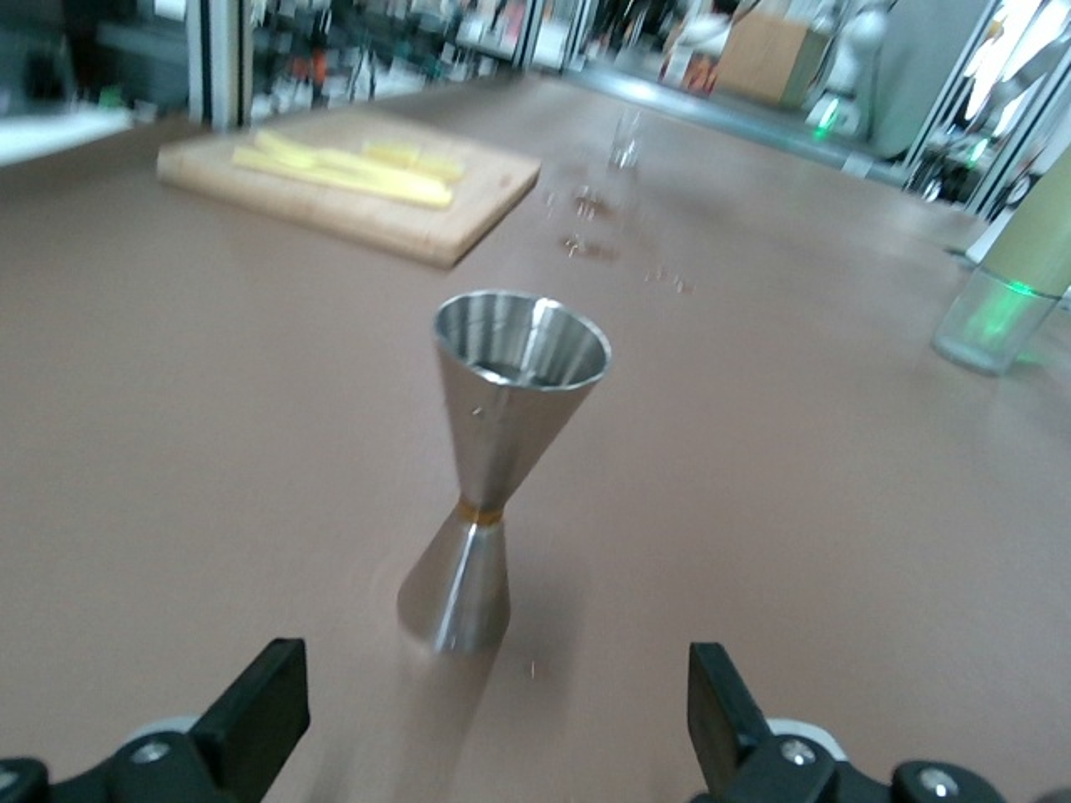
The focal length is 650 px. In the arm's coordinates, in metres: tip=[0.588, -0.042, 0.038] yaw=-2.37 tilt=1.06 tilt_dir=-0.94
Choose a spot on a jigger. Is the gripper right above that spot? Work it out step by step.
Jigger: at (502, 484)
Spot straight below the gripper: (469, 745)
Error right in the picture ≈ -0.006 m, ignoring height (the point only appears right of the landing spot because of the viewpoint)
Error up in the picture ≈ 0.040 m
Picture right, in the arm's axes = (cos(yaw), sin(yaw)) = (cos(-2.37), sin(-2.37)) = (-0.717, -0.697)
Picture up, in the arm's axes = (-sin(yaw), cos(yaw)) = (0.697, -0.717)
Move = error right × picture right + error up × picture up = -0.006 × (-0.717, -0.697) + 0.040 × (0.697, -0.717) = (0.032, -0.024) m
New position = tip + move = (0.588, -0.042) + (0.032, -0.024) = (0.620, -0.066) m
Distance to move = √(0.032² + (-0.024)²) = 0.040 m
Lined up (within 0.02 m)? 0.040 ≥ 0.02, so no
